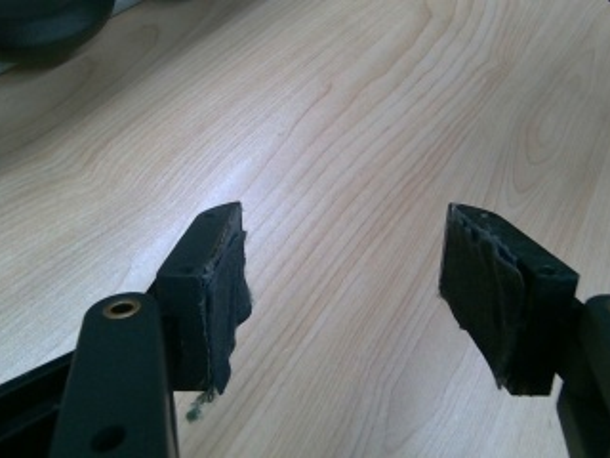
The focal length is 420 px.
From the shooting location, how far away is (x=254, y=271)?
0.185 m

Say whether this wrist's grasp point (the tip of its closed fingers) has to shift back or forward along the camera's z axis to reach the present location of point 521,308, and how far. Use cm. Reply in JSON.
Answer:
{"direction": "back", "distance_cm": 4.0}

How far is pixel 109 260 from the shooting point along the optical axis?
0.557 ft

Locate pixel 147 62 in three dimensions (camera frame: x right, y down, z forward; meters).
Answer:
(-0.084, -0.089, 0.219)

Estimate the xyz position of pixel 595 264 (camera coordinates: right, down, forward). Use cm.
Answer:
(17.4, 2.1, 24.6)

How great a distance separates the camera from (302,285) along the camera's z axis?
18.9cm

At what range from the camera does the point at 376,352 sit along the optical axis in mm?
185

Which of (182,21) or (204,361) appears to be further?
(182,21)

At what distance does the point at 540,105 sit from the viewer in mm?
300

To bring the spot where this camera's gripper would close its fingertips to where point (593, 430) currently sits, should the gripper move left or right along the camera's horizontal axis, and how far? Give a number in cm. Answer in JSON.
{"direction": "right", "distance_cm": 3.4}

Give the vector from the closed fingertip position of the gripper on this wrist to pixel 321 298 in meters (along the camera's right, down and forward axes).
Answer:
(-0.002, 0.030, 0.077)

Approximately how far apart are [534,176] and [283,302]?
0.189 metres

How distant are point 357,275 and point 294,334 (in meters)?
0.043

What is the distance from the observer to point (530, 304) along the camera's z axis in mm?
70

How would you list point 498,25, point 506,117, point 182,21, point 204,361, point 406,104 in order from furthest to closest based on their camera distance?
point 498,25, point 506,117, point 406,104, point 182,21, point 204,361

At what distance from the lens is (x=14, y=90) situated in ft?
0.625

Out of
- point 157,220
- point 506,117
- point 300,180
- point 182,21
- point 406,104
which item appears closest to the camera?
point 157,220

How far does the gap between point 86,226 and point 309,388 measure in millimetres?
115

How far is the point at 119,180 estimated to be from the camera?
0.610ft

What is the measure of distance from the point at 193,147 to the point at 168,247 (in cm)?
5.4

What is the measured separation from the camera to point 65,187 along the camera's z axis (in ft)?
0.583

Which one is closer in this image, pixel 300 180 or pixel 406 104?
pixel 300 180

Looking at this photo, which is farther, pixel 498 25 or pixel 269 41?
pixel 498 25

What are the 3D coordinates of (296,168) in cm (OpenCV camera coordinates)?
(-0.5, -3.1, 21.6)

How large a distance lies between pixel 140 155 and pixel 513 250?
0.170 metres

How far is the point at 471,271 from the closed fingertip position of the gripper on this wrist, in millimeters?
36

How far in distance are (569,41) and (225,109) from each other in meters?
0.315
